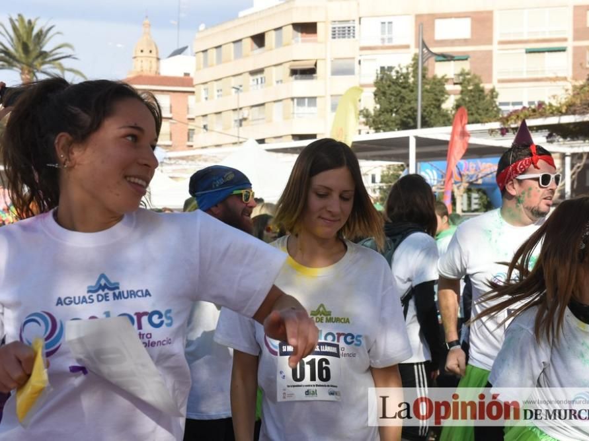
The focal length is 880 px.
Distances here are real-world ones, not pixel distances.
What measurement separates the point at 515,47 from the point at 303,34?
1664 centimetres

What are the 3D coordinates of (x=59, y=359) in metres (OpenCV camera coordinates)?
(-0.60, 0.35, 2.24)

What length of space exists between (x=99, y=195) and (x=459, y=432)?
3.53 m

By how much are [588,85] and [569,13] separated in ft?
169

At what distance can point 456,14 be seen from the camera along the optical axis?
68.9 m

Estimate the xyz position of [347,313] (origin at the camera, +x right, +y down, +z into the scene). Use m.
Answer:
(0.21, 0.37, 3.49)

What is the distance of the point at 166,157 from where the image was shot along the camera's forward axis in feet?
75.6

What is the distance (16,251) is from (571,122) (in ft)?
61.6

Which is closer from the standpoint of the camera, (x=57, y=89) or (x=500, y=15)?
(x=57, y=89)

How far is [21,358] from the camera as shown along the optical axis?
1926 millimetres

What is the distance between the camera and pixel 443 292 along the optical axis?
6.03 meters

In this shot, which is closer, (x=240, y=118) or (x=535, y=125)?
(x=535, y=125)

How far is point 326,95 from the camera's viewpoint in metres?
70.1

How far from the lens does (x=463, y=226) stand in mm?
5660

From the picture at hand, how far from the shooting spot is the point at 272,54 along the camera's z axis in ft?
237

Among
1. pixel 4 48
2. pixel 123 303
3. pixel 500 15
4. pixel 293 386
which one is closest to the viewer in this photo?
pixel 123 303

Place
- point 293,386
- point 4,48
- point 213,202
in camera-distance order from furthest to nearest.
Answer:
point 4,48 → point 213,202 → point 293,386

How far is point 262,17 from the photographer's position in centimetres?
7330

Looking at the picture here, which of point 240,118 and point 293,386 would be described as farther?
point 240,118

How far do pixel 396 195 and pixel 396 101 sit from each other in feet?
153

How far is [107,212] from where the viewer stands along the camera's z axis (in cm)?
238

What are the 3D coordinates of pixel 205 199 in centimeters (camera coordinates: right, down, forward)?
(-54, -13, 529)

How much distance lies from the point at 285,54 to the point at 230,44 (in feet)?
28.5
